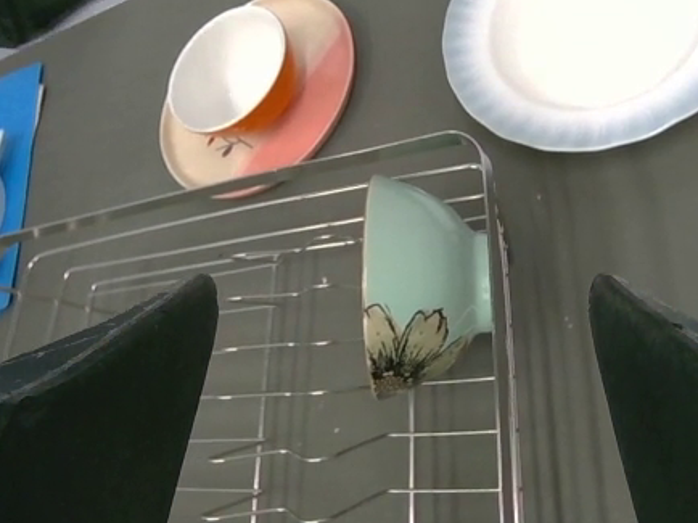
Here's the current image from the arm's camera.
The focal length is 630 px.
After spinning the image half a turn, is the white plate at <605, 18> on the right-hand side?
No
Turn this picture through a half turn: is the white plate at <605, 18> then on the right or left of it?
Left
